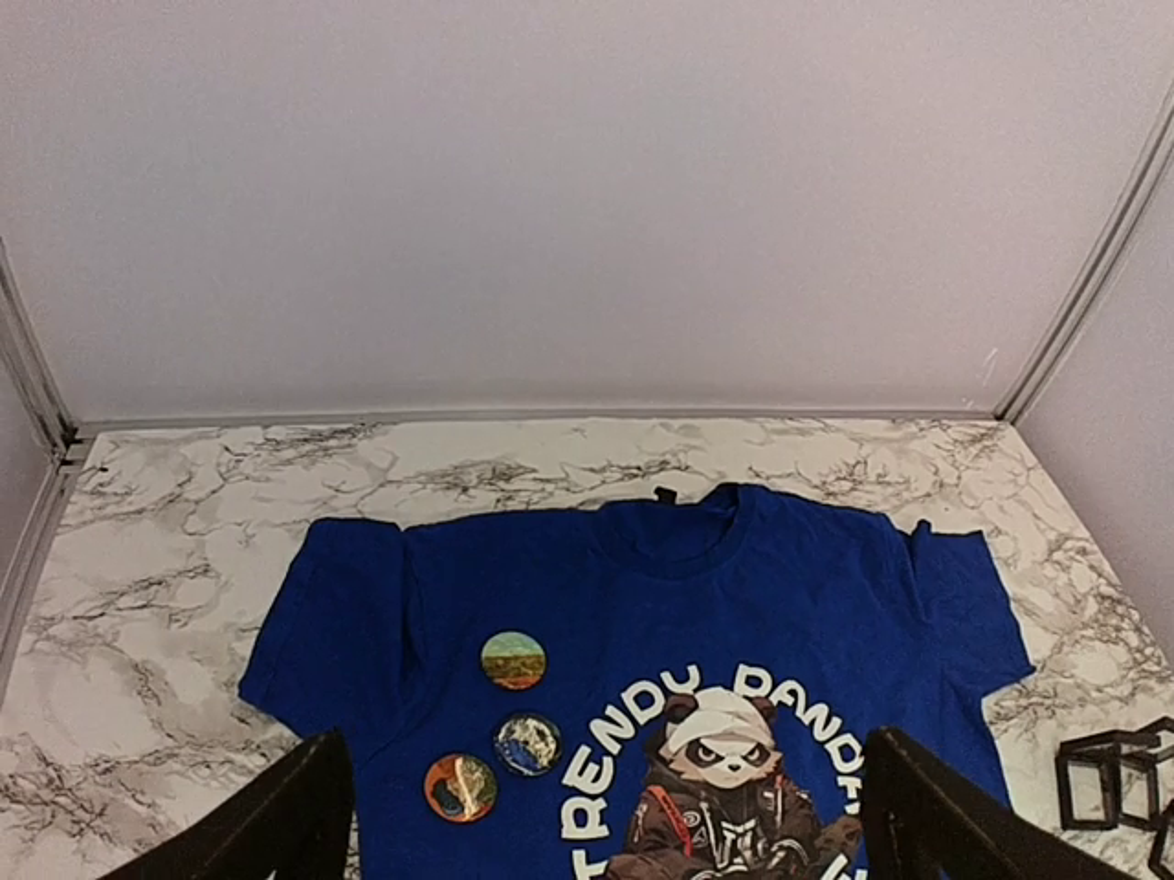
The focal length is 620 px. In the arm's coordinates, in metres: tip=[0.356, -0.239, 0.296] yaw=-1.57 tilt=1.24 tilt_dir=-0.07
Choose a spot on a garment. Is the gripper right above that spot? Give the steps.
Garment: pixel (730, 637)
Going straight down, the gripper lands: below the picture
Gap right in the picture ≈ 0.151 m
Gap up in the picture ≈ 0.189 m
Picture right, in the arm's axes = (cos(yaw), sin(yaw)) = (cos(-1.57), sin(-1.57)) = (0.001, -1.000)
Picture up, in the arm's axes = (-sin(yaw), cos(yaw)) = (1.000, 0.001)
Move = gap right × picture right + gap up × picture up = 0.151 × (0.001, -1.000) + 0.189 × (1.000, 0.001) = (0.189, -0.151) m
New position = tip + move = (0.356, -0.239) + (0.189, -0.151) = (0.545, -0.390) m
Length of the move = √(0.189² + (-0.151)²) = 0.242 m
Lined up (within 0.02 m)? 0.242 ≥ 0.02, so no
